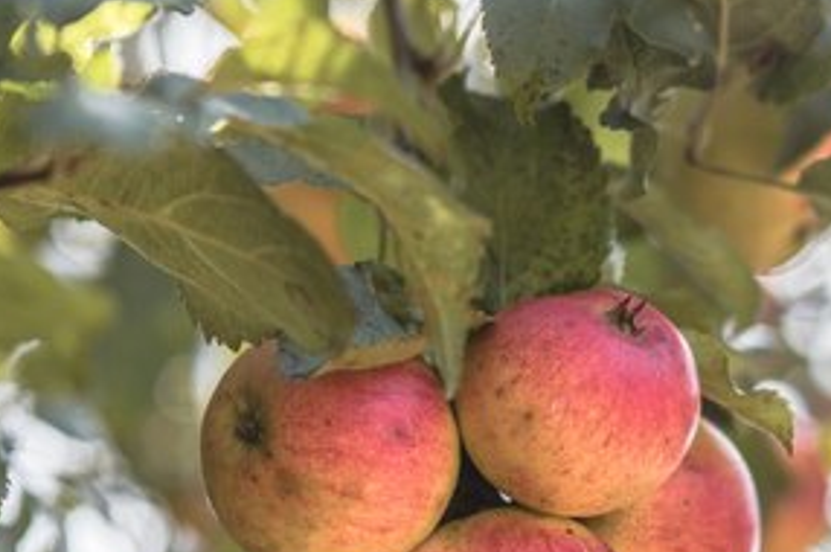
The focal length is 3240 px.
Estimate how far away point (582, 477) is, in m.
0.797
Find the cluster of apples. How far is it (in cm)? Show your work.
Position in the image: (544, 527)
Edges: (207, 486), (759, 533)
Size in the image = √((759 − 207)² + (533 − 486)²) = 554 px
Physical size ≈ 13.6 cm
Depth = focal length × physical size ÷ size in the image = 3240 × 13.6 ÷ 554 = 79.5 cm
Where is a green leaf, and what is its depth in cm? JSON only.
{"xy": [193, 233], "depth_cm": 74.2}
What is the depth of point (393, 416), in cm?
78.9
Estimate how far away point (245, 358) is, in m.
0.811
